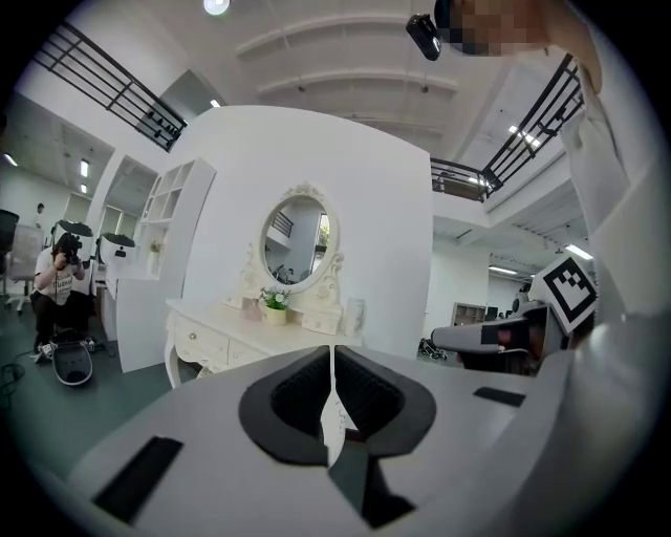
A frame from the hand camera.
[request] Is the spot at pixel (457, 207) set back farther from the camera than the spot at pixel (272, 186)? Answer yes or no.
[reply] Yes
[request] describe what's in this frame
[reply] A fisheye view over a gripper with dark ribbed fingers shows a white vanity with an oval mirror against a curved white wall, a person taking photos on the left, and office space on both sides.
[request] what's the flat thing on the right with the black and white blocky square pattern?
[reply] It looks like a fiducial marker, the ArUco or AprilTag kind.
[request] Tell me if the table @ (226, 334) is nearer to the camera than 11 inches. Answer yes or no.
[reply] No
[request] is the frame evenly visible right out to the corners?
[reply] No, the fisheye lens leaves the corners black, with heavy vignetting around the edge.
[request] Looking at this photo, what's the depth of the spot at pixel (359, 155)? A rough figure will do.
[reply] About 38 inches
